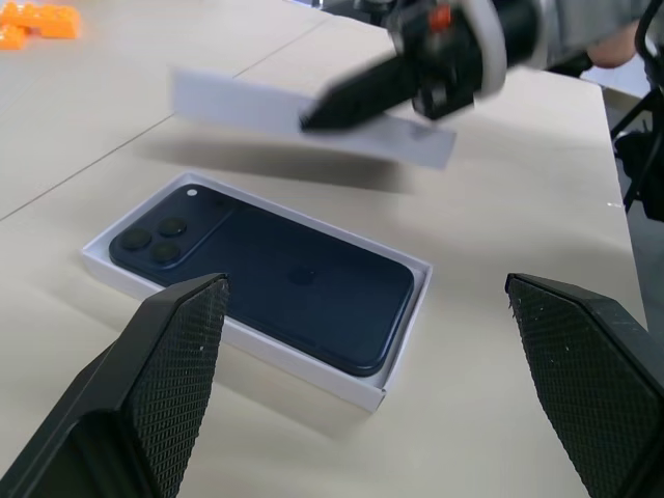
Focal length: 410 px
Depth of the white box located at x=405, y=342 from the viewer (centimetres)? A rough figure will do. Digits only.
19
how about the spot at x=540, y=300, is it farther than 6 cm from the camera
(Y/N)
Y
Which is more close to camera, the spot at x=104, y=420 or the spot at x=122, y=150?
spot at x=104, y=420
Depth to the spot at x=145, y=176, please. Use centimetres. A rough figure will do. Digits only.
28
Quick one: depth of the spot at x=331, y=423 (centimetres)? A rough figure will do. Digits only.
18
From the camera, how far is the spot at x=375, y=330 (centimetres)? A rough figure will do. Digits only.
20
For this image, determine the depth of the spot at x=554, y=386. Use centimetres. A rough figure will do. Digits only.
8
